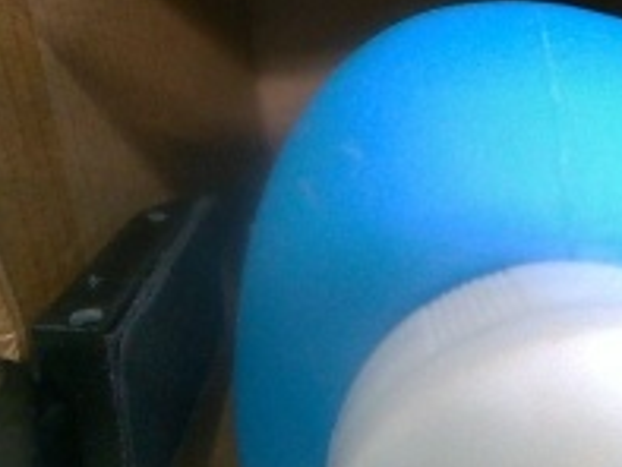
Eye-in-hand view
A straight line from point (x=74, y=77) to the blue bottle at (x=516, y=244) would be 5.9 cm long.
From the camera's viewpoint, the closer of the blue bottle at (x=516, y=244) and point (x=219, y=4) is the blue bottle at (x=516, y=244).
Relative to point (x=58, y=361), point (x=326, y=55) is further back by 14.2 cm.
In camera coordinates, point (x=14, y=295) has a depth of 7.2 cm.
